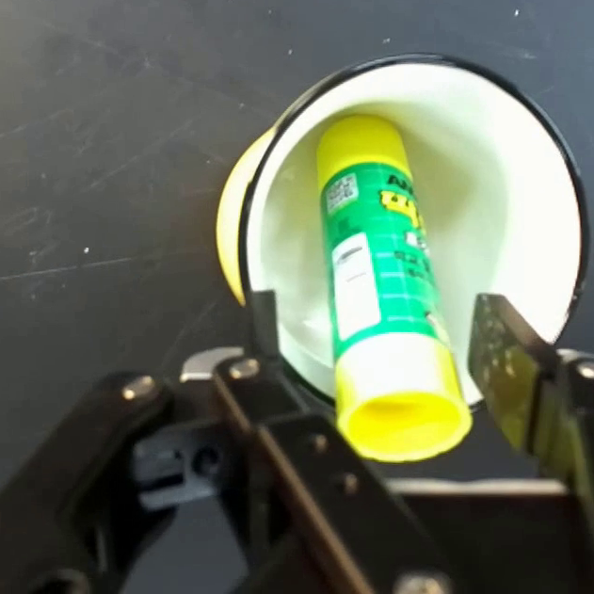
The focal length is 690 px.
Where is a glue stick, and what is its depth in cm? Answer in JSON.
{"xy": [401, 407], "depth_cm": 15.2}
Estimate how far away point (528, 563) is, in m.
0.084
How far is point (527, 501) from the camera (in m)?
0.095
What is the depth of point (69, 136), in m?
0.242
